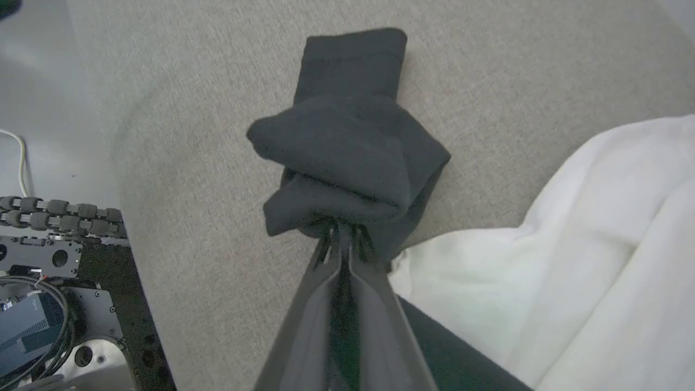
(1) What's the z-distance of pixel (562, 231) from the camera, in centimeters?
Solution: About 13.8 centimeters.
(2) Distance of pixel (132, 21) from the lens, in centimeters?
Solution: About 20.2 centimeters.
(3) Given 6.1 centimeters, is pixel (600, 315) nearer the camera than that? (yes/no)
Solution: No.
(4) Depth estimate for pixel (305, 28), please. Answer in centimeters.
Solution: About 18.2 centimeters.
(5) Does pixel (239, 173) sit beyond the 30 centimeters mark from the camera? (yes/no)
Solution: No.
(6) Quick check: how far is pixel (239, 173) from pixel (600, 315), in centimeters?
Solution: About 21.3 centimeters.
